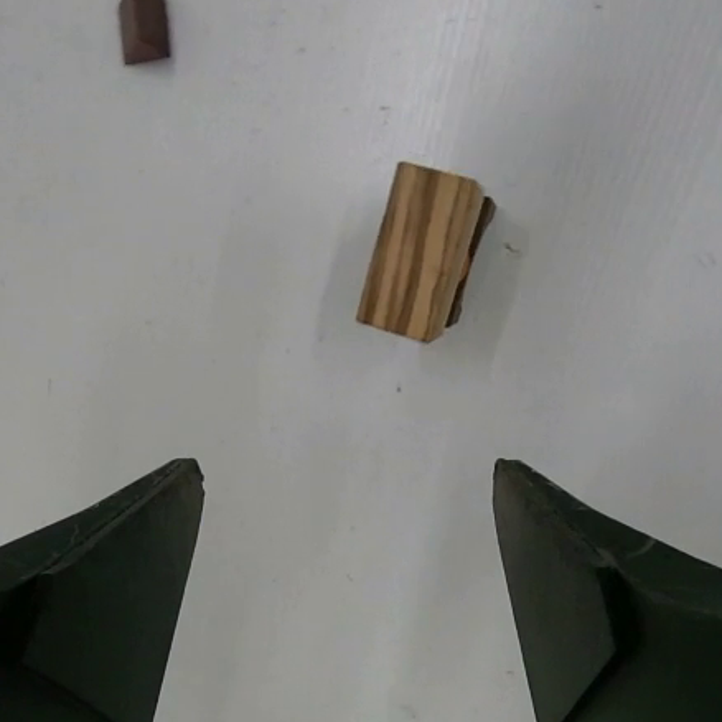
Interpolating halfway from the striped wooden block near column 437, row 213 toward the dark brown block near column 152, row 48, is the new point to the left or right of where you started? Left
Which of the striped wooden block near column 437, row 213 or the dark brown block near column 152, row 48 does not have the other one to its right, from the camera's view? The striped wooden block
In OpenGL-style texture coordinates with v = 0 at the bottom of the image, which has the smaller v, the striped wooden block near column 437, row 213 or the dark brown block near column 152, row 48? The striped wooden block
